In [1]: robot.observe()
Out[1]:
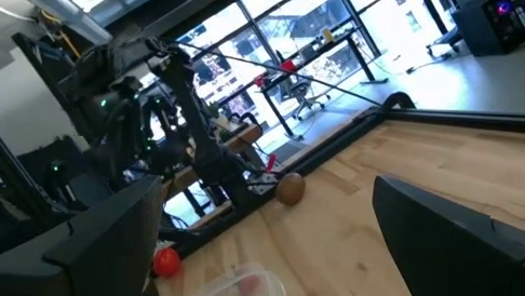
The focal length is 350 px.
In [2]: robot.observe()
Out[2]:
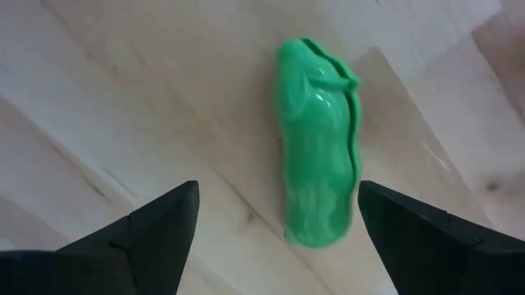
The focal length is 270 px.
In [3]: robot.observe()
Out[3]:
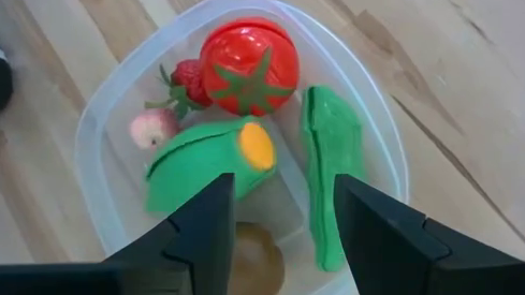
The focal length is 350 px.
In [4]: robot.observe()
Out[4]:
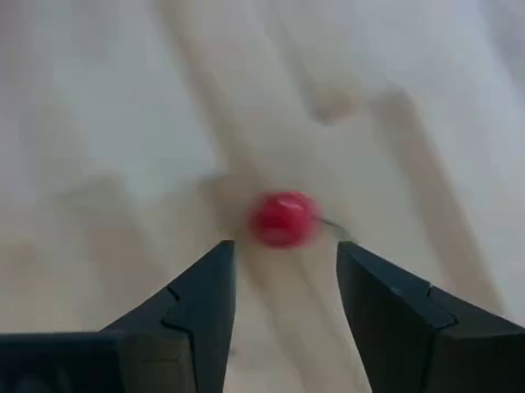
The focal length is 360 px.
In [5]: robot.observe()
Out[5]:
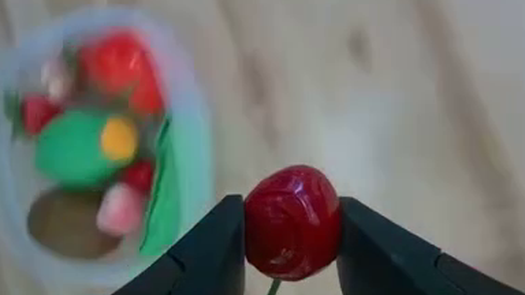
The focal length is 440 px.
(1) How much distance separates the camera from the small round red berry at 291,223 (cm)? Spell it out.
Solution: Nine centimetres.
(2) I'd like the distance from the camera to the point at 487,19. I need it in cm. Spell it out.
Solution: Twenty-three centimetres.
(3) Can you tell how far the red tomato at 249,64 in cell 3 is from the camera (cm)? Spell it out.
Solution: Seventeen centimetres.
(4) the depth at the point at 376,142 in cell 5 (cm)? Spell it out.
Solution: Twenty-six centimetres.
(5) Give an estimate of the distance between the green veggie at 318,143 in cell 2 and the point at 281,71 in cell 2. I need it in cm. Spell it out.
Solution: Three centimetres.
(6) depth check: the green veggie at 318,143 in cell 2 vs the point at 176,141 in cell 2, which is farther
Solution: The point at 176,141 in cell 2.
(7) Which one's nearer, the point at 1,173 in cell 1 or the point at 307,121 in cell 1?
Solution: The point at 1,173 in cell 1.
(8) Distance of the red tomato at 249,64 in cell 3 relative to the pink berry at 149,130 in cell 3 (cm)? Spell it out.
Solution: Eight centimetres.
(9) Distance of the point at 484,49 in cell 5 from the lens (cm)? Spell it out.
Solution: Twenty-three centimetres.
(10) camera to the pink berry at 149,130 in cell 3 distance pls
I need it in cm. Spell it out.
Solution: Twenty-one centimetres.
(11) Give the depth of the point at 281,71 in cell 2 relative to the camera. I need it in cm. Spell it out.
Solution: Nine centimetres.
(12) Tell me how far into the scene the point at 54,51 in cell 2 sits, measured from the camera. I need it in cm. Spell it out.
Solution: Eleven centimetres.
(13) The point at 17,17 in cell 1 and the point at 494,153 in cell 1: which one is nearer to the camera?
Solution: The point at 494,153 in cell 1.
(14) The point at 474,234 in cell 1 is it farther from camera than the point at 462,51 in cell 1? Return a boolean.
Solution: False
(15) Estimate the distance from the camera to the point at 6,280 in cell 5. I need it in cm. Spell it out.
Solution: Thirty-nine centimetres.
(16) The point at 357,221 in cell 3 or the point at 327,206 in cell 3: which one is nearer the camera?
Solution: The point at 357,221 in cell 3.
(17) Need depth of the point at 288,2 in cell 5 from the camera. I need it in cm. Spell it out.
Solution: Twenty-seven centimetres.
